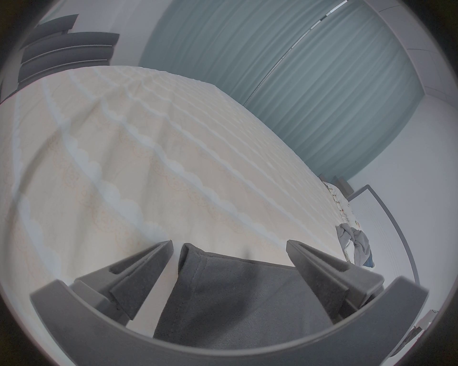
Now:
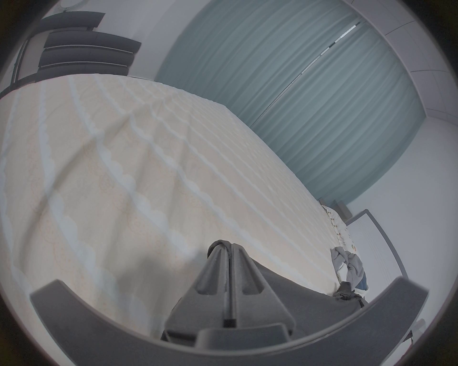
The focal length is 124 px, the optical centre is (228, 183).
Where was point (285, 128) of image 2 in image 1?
[279, 104]
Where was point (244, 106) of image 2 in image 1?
[234, 85]
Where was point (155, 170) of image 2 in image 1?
[127, 151]
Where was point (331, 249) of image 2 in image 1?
[337, 227]
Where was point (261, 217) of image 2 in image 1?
[262, 197]
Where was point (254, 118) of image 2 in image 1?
[246, 95]
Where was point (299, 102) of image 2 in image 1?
[293, 76]
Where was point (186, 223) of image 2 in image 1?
[167, 212]
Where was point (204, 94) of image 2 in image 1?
[191, 77]
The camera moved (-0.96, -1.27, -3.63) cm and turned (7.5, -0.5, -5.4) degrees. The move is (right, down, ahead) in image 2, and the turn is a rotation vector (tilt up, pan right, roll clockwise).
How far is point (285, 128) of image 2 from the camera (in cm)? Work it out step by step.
Match in image 1: (279, 104)
Lens distortion: too large to triangulate
Depth by eye ~ 123.5 cm
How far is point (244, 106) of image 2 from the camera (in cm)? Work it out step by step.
Match in image 1: (234, 85)
Lens distortion: too large to triangulate
Depth by eye ~ 126.6 cm
